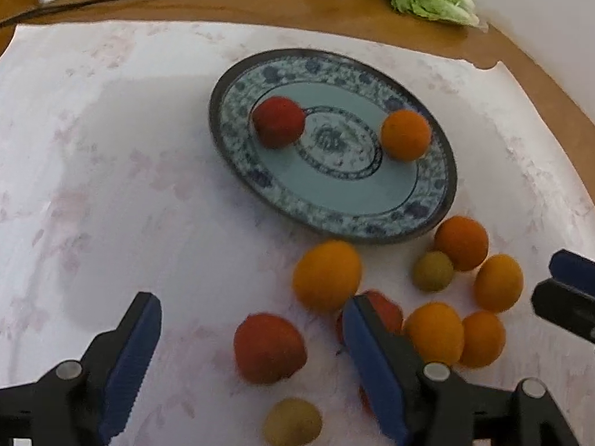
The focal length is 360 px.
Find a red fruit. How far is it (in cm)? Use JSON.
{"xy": [279, 121], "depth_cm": 20.4}
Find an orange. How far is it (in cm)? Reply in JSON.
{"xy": [498, 284], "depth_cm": 16.9}
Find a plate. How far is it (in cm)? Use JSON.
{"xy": [334, 179], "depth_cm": 21.6}
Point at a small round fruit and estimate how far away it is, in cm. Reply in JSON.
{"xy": [485, 334], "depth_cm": 14.9}
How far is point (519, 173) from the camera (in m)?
0.260
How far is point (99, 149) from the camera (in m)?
0.208
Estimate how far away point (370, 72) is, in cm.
27.1
